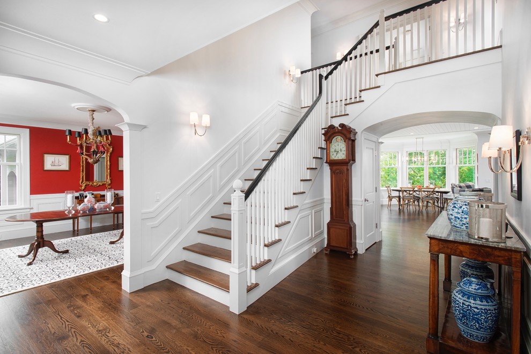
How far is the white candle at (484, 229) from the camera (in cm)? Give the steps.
Edge pixels: (485, 217), (485, 238)
Physical span ≈ 14.8 cm
Span in pixels = 238 - 217 = 21 px
Focal length ≈ 250 px
Distance from the camera = focal length · physical span / span in pixels = 250 · 14.8 / 21 = 176.2 cm
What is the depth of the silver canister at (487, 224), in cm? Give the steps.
Edge pixels: (487, 201), (487, 241)
Physical span ≈ 28.6 cm
Span in pixels = 241 - 201 = 40 px
Distance from the camera = focal length · physical span / span in pixels = 250 · 28.6 / 40 = 178.8 cm
